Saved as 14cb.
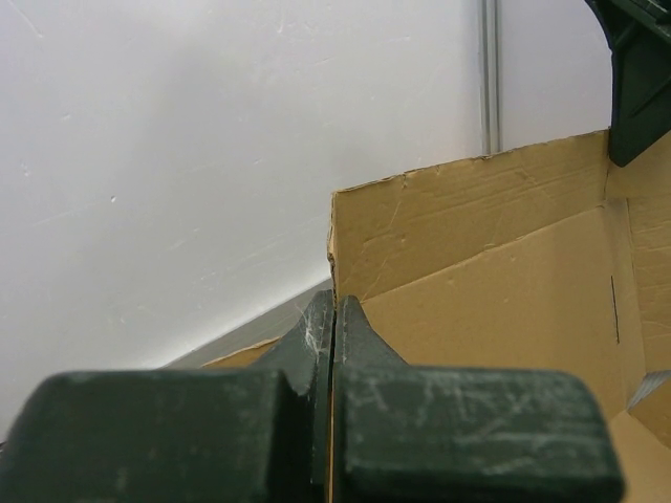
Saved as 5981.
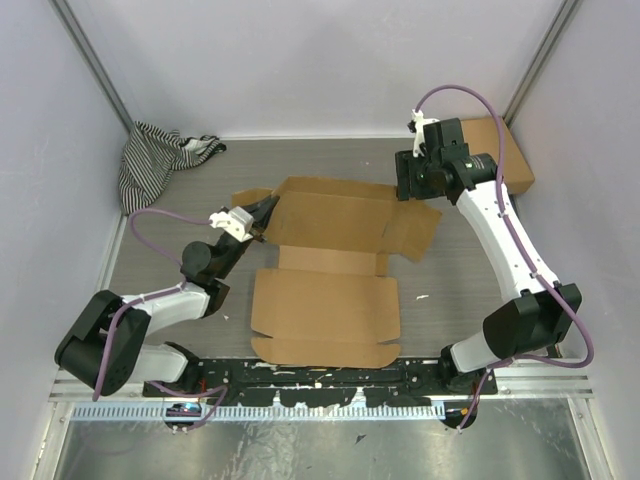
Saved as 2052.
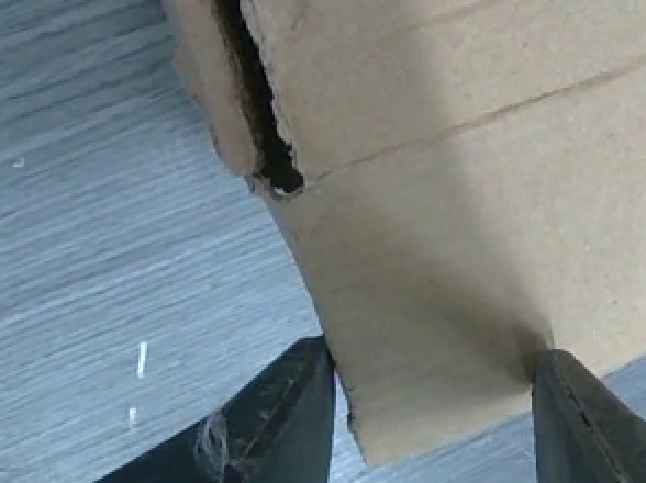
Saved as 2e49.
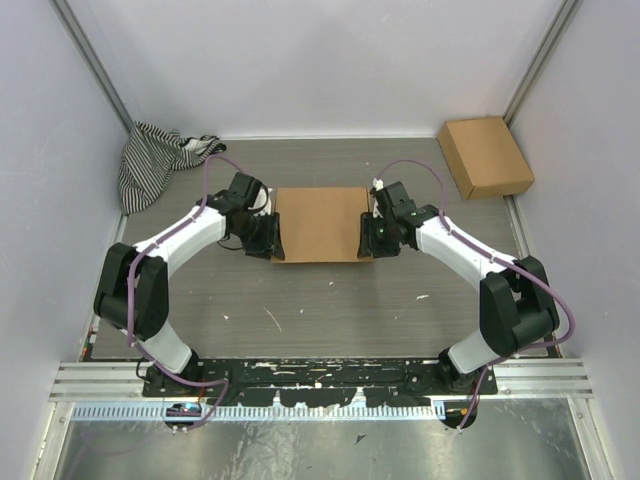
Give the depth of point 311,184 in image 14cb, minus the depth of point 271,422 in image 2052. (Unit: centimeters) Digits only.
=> 55.1
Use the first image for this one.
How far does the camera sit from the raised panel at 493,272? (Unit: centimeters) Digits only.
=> 24.0
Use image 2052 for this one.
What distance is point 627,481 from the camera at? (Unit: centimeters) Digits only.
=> 8.1
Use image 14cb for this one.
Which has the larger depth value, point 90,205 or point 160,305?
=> point 160,305
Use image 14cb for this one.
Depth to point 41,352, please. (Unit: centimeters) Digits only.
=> 49.9
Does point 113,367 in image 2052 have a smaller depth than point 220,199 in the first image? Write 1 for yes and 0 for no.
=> 1
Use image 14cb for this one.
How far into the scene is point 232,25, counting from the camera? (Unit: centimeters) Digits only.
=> 52.3
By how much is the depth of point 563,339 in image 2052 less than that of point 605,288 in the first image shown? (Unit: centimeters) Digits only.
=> 16.4
